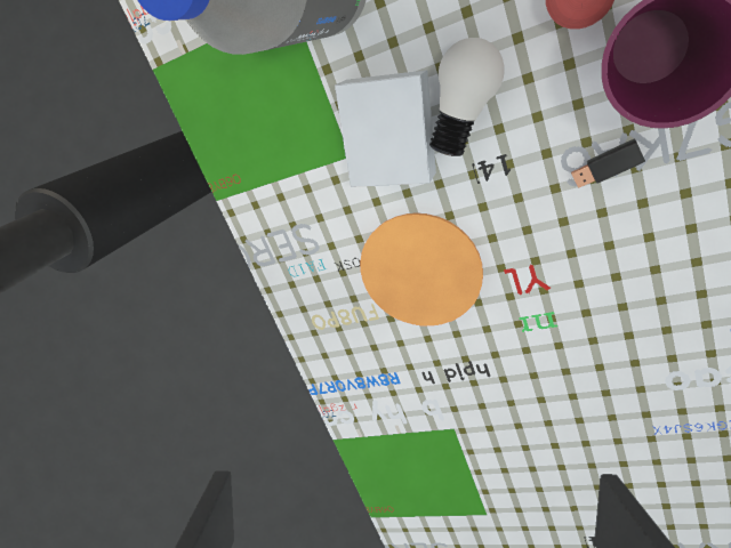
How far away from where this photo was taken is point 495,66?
333 mm

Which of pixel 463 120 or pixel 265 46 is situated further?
pixel 463 120

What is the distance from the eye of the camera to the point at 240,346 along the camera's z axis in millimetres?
1601

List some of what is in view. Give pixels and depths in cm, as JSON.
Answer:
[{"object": "plug", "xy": [609, 163], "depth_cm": 36.2}, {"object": "bulb", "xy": [465, 91], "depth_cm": 33.9}, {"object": "box", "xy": [387, 129], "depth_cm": 37.6}, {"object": "coaster", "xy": [422, 270], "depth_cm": 44.5}, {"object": "cup", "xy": [669, 62], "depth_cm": 33.1}]

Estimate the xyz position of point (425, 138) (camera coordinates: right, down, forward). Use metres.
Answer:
(0.042, -0.094, 0.372)

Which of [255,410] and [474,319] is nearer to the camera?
[474,319]

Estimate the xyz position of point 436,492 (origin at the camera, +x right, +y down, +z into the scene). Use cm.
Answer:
(7.5, 23.1, 56.4)

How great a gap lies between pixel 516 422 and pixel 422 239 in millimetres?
200

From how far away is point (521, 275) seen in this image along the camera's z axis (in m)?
0.43

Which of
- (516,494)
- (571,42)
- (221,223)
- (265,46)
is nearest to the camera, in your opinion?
(265,46)

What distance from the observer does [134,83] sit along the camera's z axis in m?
1.30

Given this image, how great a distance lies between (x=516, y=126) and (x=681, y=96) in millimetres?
103

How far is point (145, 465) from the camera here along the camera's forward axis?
2015 mm

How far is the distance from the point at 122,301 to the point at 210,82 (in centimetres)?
140.1

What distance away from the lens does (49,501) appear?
2.34 m

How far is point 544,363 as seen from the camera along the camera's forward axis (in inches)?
18.01

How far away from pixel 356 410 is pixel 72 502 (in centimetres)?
230.9

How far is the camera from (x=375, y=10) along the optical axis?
1.212 ft
